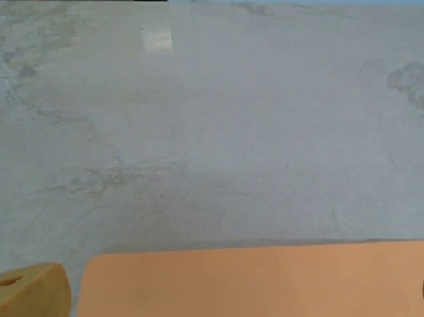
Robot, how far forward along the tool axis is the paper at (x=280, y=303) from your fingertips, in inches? Approximately 3.4 inches.
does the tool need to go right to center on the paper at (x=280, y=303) Yep.
